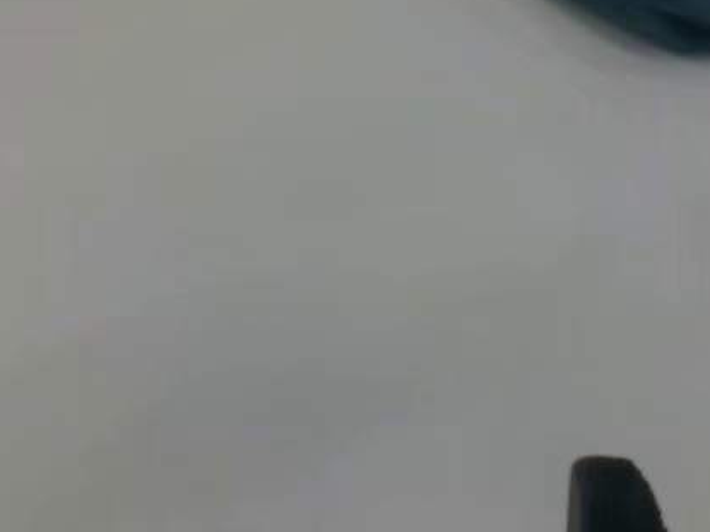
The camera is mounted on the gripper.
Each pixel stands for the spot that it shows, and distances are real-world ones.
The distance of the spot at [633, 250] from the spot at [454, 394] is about 4.1 in.
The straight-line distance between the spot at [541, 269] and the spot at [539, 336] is 1.2 in.
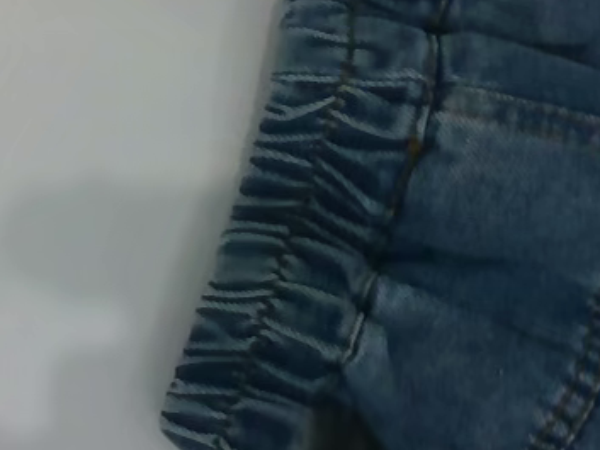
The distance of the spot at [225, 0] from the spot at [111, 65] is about 1.5 in.
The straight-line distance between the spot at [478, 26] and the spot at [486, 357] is 3.5 in.
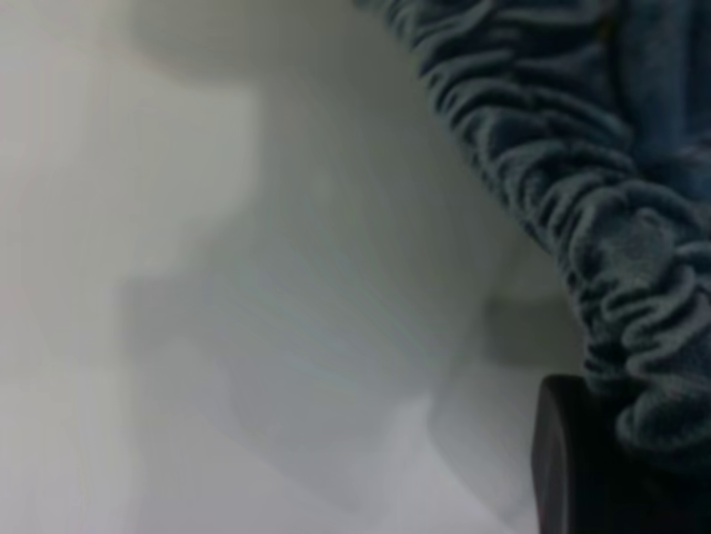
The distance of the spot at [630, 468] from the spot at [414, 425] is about 4.9 in.
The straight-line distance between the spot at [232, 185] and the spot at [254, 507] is 4.1 in.
